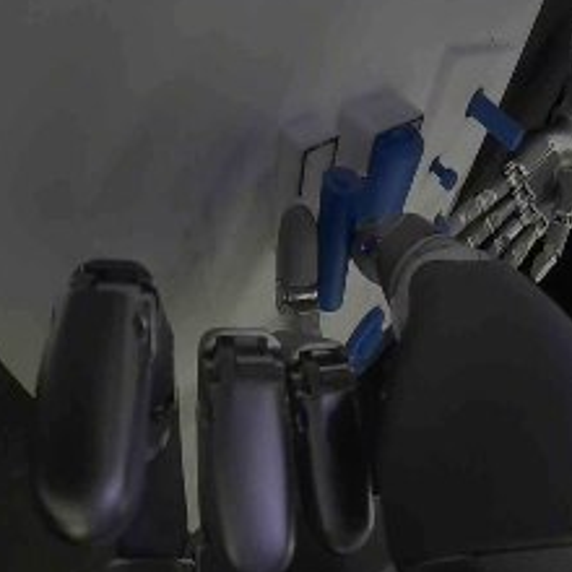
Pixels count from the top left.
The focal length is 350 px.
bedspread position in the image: Bedspread not found
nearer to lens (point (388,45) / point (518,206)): Point (388,45)
